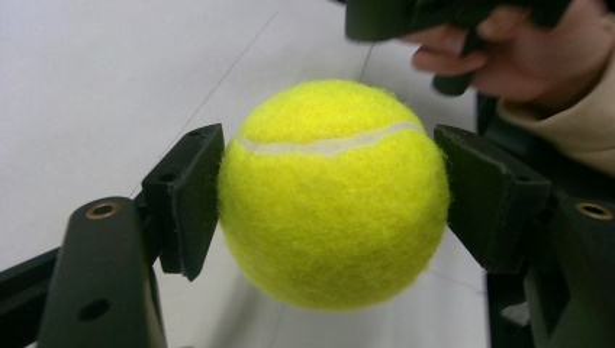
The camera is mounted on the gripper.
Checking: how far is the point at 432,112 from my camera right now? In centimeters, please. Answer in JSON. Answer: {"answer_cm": 26.6}
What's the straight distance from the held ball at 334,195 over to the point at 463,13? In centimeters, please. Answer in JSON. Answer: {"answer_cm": 11.6}
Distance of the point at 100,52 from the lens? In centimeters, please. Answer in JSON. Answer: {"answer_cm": 20.7}
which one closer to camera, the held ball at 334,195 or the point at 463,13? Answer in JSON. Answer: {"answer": "held ball at 334,195"}
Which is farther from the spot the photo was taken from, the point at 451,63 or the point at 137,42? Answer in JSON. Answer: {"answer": "point at 137,42"}
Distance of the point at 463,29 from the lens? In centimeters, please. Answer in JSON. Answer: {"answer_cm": 16.2}
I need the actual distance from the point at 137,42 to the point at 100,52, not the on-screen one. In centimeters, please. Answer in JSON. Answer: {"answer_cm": 2.5}
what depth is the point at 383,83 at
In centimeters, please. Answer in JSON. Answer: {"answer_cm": 27.1}
